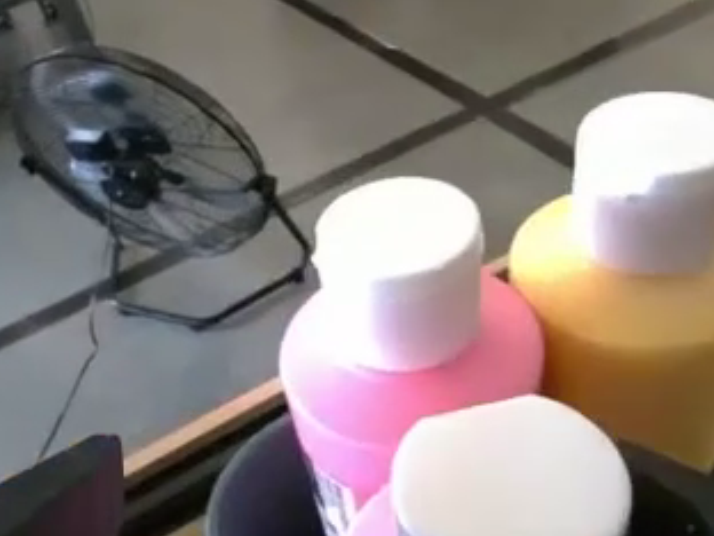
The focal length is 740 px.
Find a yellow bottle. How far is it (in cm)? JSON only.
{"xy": [646, 269], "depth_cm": 13.2}
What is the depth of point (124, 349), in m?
1.63
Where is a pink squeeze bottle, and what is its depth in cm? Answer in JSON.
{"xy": [413, 340], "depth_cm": 11.8}
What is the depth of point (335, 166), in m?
2.00
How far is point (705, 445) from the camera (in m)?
0.16
